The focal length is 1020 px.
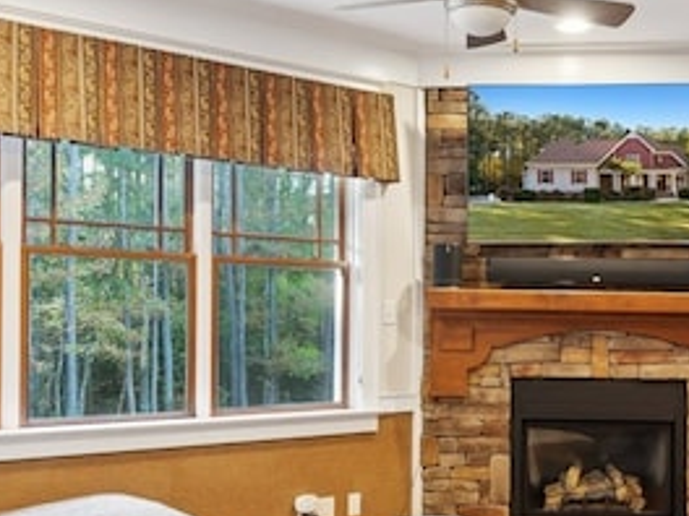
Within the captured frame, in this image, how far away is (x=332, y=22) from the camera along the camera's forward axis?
16.6ft

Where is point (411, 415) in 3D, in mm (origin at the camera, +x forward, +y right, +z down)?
(5308, 352, 825)

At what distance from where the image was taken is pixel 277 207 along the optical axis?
5.14m

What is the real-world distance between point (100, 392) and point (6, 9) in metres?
1.62

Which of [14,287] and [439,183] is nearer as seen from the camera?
[14,287]

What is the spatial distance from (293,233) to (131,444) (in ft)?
4.26

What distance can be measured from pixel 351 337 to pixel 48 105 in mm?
1829

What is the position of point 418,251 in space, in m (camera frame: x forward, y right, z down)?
(5.36, 0.40, -0.03)

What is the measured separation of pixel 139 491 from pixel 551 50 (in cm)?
290

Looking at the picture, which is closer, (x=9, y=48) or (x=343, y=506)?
(x=9, y=48)

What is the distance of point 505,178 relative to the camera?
5.22 m

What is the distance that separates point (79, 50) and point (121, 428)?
1591 mm

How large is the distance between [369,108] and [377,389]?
56.0 inches

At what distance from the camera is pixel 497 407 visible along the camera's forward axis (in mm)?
5203

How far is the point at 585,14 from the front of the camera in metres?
3.33

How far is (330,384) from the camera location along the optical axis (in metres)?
5.28

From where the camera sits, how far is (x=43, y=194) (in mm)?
4541

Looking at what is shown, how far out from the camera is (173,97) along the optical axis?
4684mm

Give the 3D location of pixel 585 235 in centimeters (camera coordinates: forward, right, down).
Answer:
(514, 124, -12)

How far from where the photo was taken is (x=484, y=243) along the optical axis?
5.26 metres

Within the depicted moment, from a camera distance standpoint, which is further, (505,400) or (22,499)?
(505,400)
